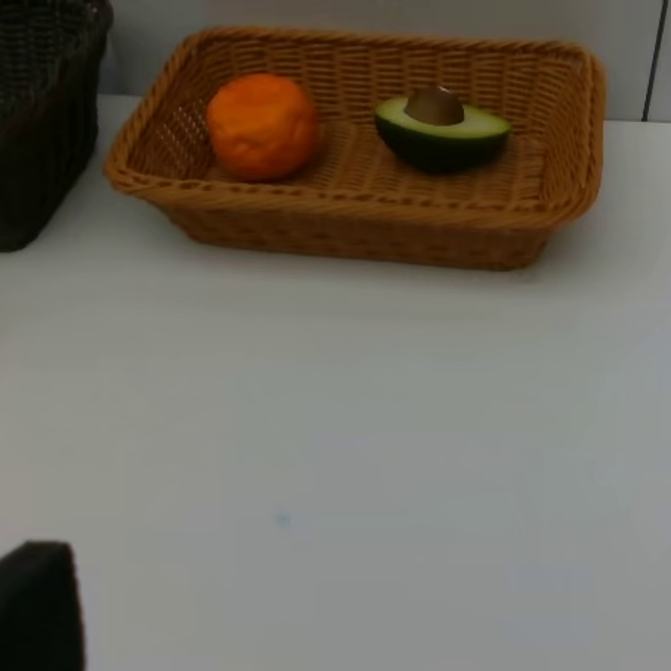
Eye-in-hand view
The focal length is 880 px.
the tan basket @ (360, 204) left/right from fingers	Left 2.9 cm
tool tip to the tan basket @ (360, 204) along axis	39.3 cm
